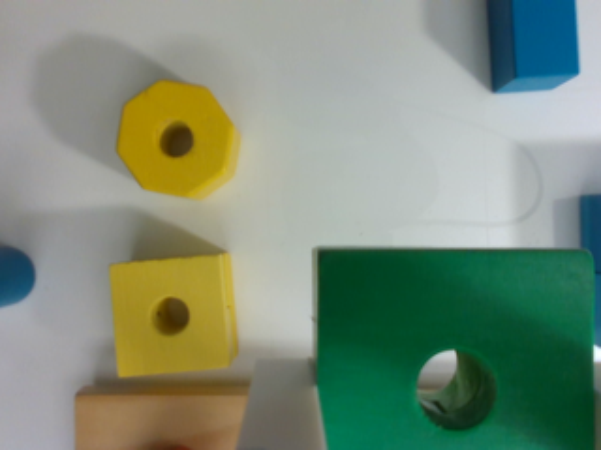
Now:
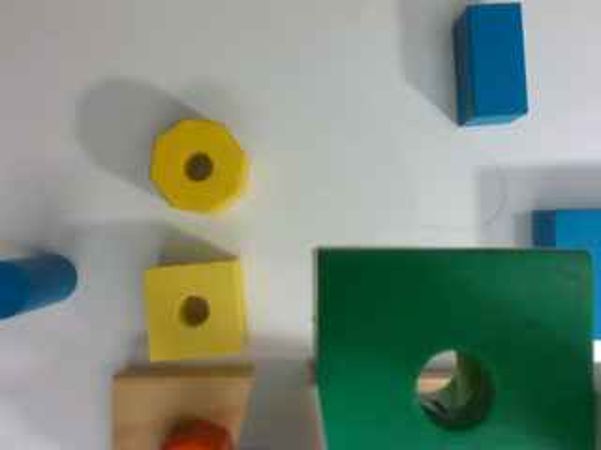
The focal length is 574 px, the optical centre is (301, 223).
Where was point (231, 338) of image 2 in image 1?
[217, 349]
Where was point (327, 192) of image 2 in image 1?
[333, 173]
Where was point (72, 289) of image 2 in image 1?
[28, 289]
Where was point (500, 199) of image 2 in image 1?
[541, 182]
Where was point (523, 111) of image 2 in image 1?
[573, 72]
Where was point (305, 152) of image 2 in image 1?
[307, 125]
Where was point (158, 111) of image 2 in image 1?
[131, 76]
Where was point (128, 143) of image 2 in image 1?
[95, 114]
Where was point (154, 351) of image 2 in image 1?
[123, 365]
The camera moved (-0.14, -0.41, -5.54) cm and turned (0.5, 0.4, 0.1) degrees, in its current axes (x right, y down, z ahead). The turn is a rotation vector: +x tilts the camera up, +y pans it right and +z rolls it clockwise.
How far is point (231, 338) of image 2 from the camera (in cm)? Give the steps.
In image 1: (217, 349)
Lens distortion: small
With the camera's turn undone = (217, 349) rotated by (-0.5, -0.4, -0.1) degrees = (213, 355)
Shift in x = 213 - 231 = -18 px
Pixels from centre = 213 - 301 = -88 px
Depth = (focal length · move right - pixels from centre · move ahead) / shift = (574 · (-0.14) - (-88) · (-5.54)) / (-18) = (-80.36 - 487.52) / (-18) = -567.88 / (-18) = 31.5 cm
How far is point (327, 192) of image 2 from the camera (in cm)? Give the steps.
In image 1: (333, 173)
Lens distortion: small
With the camera's turn undone = (333, 173) rotated by (-0.5, -0.4, -0.1) degrees = (329, 178)
Shift in y = 178 - 192 = -14 px
Pixels from centre = 178 - 223 = -45 px
Depth = (focal length · move down - pixels from centre · move ahead) / shift = (574 · (-0.41) - (-45) · (-5.54)) / (-14) = (-235.34 - 249.3) / (-14) = -484.64 / (-14) = 34.6 cm
